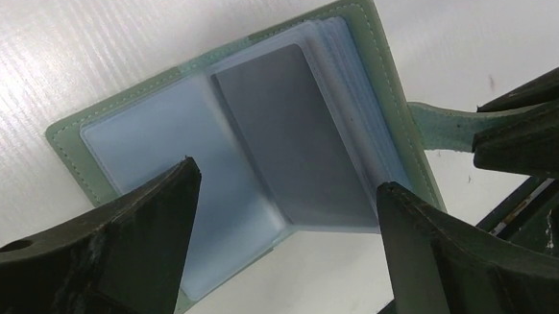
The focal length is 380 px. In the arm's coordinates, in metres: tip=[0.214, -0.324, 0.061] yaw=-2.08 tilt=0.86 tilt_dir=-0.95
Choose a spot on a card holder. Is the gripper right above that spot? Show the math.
Card holder: at (264, 125)
Where the gripper would land: (252, 172)
Error right in the image: about 0.000 m
Error up in the image: about 0.024 m
Image right, in the arm's axes = (cos(yaw), sin(yaw)) = (cos(-2.08), sin(-2.08)) = (-0.487, -0.873)
Image up, in the arm's axes = (-sin(yaw), cos(yaw)) = (0.873, -0.487)
Move = error right * image right + error up * image up = 0.000 * (-0.487, -0.873) + 0.024 * (0.873, -0.487) = (0.021, -0.012) m
Goal = tip + move = (0.214, -0.324) + (0.021, -0.012) = (0.235, -0.336) m
Length of the move = sqrt(0.021^2 + (-0.012)^2) = 0.024 m
Lined up (within 0.02 m)? 0.024 >= 0.02, so no
